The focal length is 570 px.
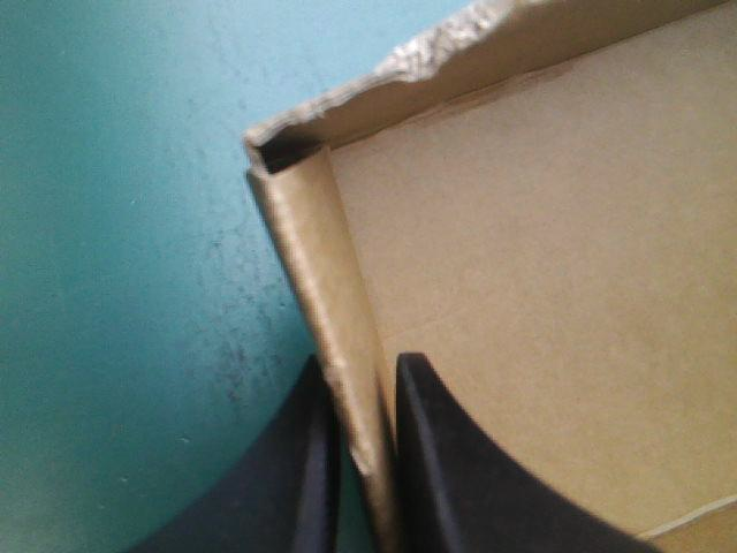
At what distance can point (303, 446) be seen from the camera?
8.2cm

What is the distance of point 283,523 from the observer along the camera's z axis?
0.208 feet

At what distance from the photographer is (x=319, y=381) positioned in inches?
4.06

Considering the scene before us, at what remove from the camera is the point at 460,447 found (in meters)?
0.081

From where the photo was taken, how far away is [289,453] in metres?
0.081

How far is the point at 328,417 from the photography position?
0.301 feet

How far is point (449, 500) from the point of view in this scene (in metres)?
0.068
